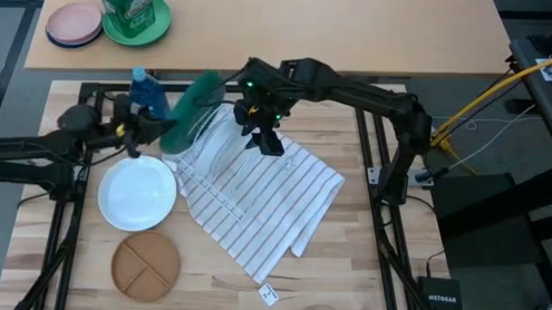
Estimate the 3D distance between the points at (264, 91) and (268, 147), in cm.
11.8
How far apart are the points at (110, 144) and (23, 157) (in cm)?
18.6
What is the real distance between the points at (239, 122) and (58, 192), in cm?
51.7
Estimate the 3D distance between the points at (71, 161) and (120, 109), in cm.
17.2
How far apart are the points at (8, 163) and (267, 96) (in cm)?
62.5
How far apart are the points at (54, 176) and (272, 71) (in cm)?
60.4
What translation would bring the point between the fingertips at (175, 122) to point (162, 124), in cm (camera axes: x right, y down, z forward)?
-2.8, 0.6, -1.1
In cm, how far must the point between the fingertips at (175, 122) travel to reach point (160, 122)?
3.4
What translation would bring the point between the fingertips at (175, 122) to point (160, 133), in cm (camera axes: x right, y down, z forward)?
-3.4, 2.5, -0.5
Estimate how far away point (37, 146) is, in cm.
76.3
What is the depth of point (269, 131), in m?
0.794
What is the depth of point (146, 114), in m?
0.797
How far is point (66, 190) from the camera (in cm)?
92.3
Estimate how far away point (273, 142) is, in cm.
76.9
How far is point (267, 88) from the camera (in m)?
0.719
